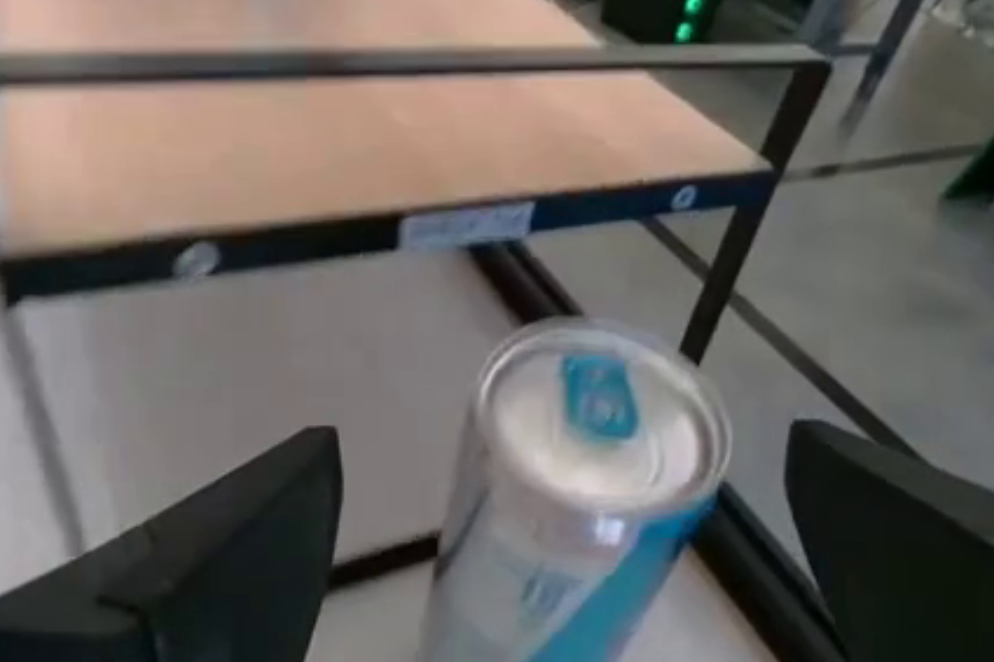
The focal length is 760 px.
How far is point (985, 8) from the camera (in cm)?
345.2
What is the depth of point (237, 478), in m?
0.09
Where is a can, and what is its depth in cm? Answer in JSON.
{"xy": [595, 433], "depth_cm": 14.5}
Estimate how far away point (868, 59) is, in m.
3.19
